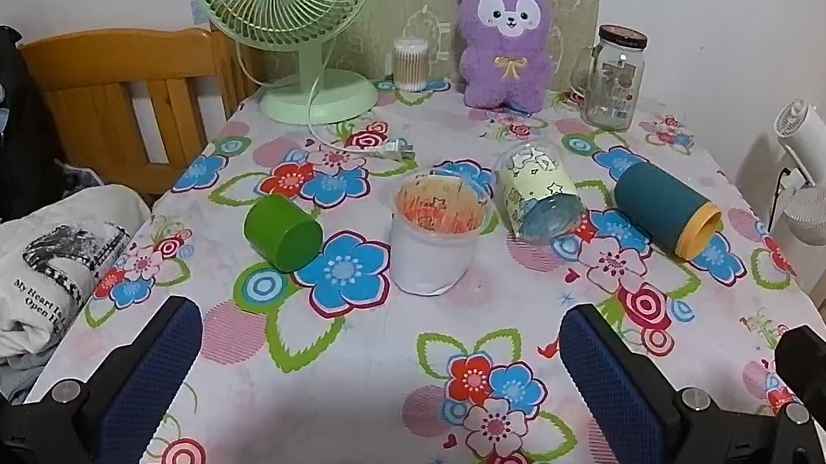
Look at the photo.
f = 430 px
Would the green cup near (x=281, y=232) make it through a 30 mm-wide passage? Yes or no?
no

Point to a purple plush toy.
(x=505, y=40)

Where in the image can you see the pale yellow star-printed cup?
(x=535, y=199)

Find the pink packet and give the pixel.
I don't see any pink packet in this image.

